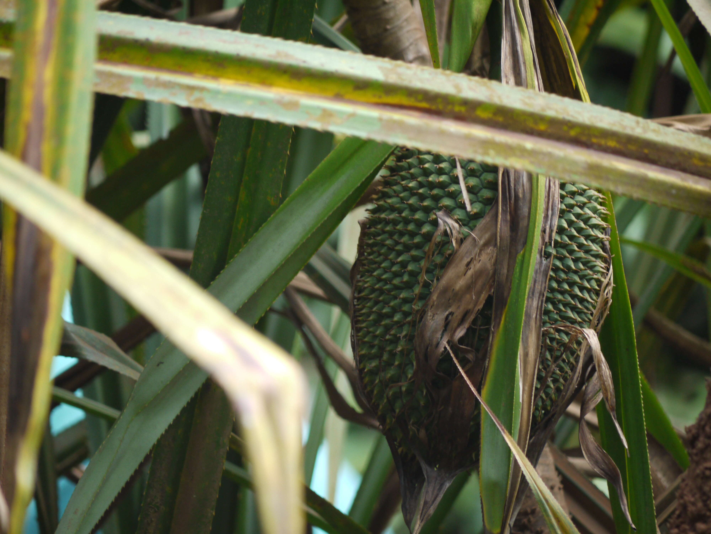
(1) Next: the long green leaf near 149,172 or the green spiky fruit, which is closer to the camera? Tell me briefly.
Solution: Looks like the green spiky fruit.
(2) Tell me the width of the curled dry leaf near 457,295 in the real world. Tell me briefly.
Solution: My estimate is 3.9 centimeters.
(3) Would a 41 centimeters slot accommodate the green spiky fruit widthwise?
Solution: Yes.
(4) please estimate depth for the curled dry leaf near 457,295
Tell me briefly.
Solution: I'd say 42.3 centimeters.
